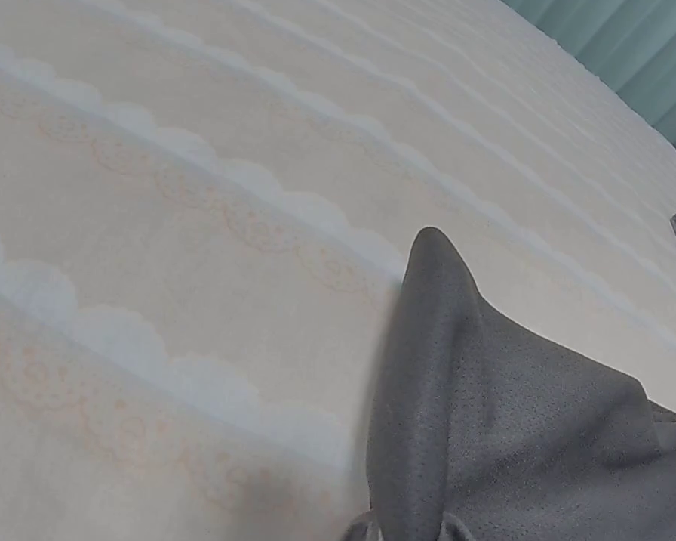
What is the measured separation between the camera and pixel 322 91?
8.24 inches

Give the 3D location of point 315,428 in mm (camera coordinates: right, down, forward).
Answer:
(-7, 43, 104)

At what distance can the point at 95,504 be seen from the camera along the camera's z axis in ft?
0.24

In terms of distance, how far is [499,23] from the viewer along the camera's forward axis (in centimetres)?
62.5

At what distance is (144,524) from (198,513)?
0.50 inches

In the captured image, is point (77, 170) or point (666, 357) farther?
point (666, 357)

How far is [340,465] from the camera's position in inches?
3.89

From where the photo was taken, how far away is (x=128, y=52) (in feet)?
0.56

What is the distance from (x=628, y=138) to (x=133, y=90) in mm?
754

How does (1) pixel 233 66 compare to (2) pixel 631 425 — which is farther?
(1) pixel 233 66

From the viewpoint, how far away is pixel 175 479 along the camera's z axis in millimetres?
84

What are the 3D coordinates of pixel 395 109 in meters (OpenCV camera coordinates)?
(0.032, -0.097, 0.229)

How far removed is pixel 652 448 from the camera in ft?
0.43

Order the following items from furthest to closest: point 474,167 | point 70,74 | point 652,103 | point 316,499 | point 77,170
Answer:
point 652,103 → point 474,167 → point 70,74 → point 77,170 → point 316,499

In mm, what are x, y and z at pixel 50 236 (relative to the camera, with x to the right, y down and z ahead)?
(-87, -12, 107)

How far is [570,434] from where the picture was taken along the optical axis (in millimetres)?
118

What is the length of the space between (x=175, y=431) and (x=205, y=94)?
144 mm

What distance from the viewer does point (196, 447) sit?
0.295ft

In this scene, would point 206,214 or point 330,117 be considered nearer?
point 206,214

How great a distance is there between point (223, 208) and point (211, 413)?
0.232 feet

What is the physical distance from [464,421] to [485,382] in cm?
1.8

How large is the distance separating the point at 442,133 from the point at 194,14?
16.8 cm

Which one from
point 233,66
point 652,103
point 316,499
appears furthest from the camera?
point 652,103
